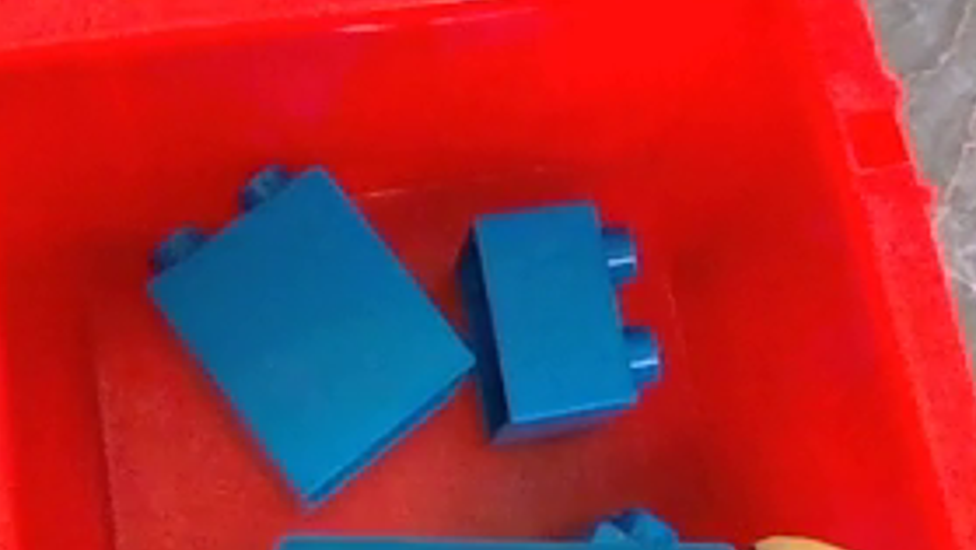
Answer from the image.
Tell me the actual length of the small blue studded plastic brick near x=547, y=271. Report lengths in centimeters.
3.2 centimeters
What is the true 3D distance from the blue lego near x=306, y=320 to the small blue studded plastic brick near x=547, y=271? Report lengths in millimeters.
36 millimeters
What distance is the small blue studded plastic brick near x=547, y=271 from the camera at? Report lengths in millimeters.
205 millimeters
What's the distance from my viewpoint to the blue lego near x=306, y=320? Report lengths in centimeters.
19.7 centimeters
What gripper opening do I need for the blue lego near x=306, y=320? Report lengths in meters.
0.031 meters
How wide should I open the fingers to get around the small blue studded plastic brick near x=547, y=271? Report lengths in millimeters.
22 millimeters
